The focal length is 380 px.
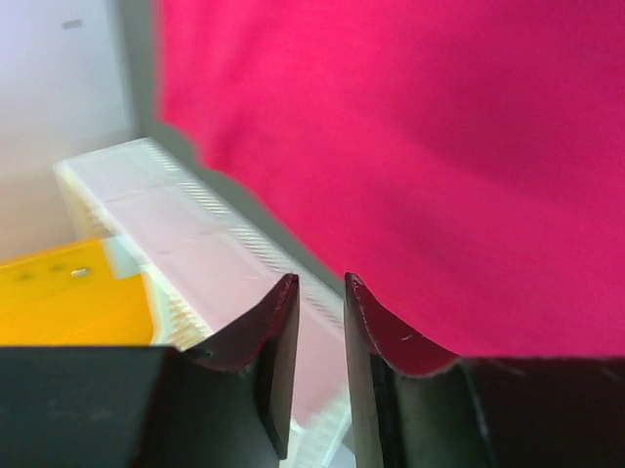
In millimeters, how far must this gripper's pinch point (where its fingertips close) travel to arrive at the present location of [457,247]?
81

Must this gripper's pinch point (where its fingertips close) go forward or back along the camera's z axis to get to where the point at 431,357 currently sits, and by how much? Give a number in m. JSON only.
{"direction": "back", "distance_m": 0.076}

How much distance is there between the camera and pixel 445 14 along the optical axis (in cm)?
14.7

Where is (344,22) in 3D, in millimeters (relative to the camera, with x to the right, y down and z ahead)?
(13, -102, 181)

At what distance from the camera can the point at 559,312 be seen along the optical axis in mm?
168

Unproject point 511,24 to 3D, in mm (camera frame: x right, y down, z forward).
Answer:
(69, -75, 134)

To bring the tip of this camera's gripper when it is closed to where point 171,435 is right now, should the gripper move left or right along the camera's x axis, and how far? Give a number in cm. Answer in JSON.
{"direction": "left", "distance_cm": 1.7}

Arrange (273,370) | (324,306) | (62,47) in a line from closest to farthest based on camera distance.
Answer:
(273,370), (324,306), (62,47)

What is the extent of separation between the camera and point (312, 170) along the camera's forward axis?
23.9 cm

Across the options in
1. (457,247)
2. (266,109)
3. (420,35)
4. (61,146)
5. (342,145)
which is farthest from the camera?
(61,146)

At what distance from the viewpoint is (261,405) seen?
73 mm

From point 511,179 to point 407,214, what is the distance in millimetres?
57

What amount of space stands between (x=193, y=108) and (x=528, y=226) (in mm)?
245

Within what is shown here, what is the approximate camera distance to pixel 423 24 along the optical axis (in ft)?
0.510

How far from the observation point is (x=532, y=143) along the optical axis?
147 mm

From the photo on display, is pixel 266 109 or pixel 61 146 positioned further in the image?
pixel 61 146

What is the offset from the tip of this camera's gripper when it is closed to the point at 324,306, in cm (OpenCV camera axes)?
(0.4, 3.3, 12.8)

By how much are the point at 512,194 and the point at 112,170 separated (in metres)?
0.343

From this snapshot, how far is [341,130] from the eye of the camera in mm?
211

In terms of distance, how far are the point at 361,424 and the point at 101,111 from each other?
0.420 metres

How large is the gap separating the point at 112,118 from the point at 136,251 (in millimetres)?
198

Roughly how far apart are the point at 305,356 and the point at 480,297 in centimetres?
11.5

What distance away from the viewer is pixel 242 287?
0.279 metres

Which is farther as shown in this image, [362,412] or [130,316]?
[130,316]

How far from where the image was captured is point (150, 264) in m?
0.281

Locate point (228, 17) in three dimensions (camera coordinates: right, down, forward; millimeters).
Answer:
(-54, -132, 228)
